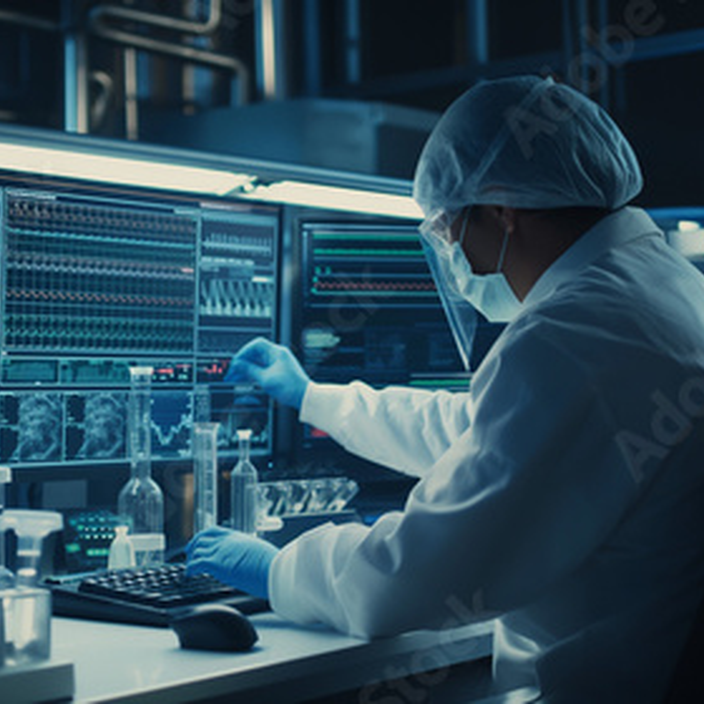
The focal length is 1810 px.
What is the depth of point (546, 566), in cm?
189.7
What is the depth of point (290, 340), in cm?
269.6
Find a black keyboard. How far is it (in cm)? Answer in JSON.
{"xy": [142, 594], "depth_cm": 207.2}
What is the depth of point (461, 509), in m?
1.872
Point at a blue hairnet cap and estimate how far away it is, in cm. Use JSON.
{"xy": [524, 152], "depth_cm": 207.2}
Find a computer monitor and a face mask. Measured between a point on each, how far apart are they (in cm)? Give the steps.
Computer monitor: pixel (99, 318), depth ≈ 242.8 cm
Face mask: pixel (484, 285), depth ≈ 222.7 cm
Gap in the image plane ≈ 49.4 cm
Depth gap = 242.8 - 222.7 = 20.1 cm
Distance = sqrt(gap in the image plane^2 + depth gap^2) = sqrt(49.4^2 + 20.1^2) = 53.3 cm
